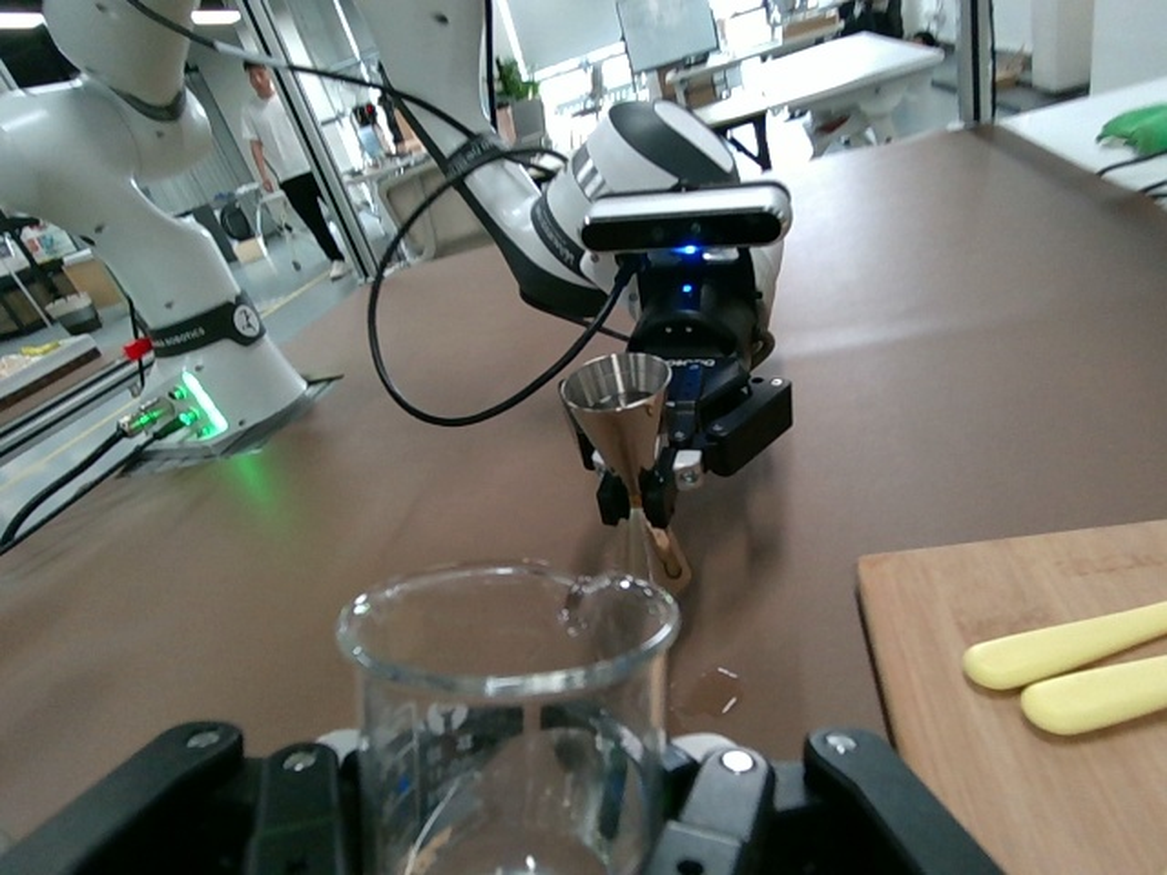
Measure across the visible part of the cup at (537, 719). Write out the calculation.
Real size ≈ 4.8 cm
Opposite edges: (360, 719), (664, 719)
Size in the image = 664 - 360 = 304 px
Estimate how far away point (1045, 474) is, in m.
0.40
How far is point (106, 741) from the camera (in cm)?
43.1
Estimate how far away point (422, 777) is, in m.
0.10
